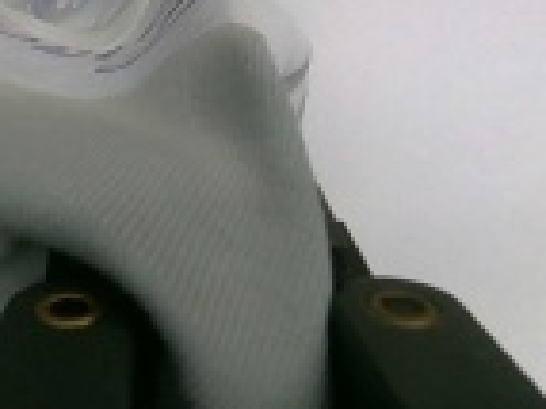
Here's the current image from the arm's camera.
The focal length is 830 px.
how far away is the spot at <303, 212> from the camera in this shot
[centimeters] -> 8.6 centimeters
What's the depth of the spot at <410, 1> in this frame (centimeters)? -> 43.0 centimeters
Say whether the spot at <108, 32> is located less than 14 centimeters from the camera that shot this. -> yes
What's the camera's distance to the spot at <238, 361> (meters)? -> 0.076 meters
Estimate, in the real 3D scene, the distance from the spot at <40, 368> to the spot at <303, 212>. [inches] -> 1.2 inches
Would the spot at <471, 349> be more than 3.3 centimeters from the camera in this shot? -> yes
